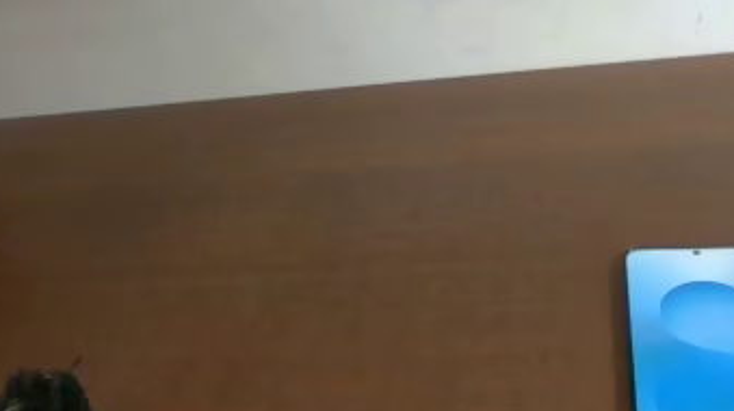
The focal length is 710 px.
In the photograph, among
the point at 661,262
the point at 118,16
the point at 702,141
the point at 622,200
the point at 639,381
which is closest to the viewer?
the point at 639,381

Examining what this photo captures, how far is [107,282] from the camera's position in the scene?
457 mm

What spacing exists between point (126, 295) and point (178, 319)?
5.0 centimetres

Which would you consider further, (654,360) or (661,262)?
(661,262)

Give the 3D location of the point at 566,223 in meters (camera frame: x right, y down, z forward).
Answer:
(0.119, 0.011, 0.410)

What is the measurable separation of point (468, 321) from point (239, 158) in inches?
10.75

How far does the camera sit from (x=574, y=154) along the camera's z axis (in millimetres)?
475

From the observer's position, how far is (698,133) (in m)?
0.47

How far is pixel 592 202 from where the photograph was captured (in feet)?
1.39

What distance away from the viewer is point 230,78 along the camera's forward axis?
67.1 centimetres

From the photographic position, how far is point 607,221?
1.327ft

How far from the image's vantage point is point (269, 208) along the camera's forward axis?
0.49 m

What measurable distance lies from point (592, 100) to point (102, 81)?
46.2 cm

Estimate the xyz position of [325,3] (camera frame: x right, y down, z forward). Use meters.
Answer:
(-0.035, -0.177, 0.611)

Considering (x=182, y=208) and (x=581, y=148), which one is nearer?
(x=581, y=148)

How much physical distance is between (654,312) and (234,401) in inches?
8.06

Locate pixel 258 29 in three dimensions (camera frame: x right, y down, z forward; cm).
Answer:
(-9.6, -15.9, 63.7)

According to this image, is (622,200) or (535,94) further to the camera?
(535,94)

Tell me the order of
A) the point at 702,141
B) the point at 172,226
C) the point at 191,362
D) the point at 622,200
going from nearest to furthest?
1. the point at 191,362
2. the point at 622,200
3. the point at 702,141
4. the point at 172,226

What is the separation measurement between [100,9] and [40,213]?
0.21 meters

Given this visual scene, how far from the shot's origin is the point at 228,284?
0.43 metres

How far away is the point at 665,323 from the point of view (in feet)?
1.05

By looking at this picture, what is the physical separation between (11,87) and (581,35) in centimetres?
55.2
